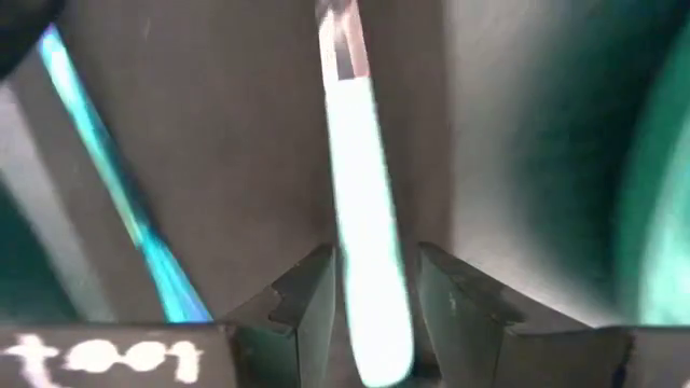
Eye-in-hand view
Counting objects from the left edge of the photo, would the teal utensil near 112,177 be counted before the white-handled utensil near 361,225?
Yes.
Which way does the teal utensil near 112,177 travel if it's shoved outward, away from the photo's middle, right or left?
Left.
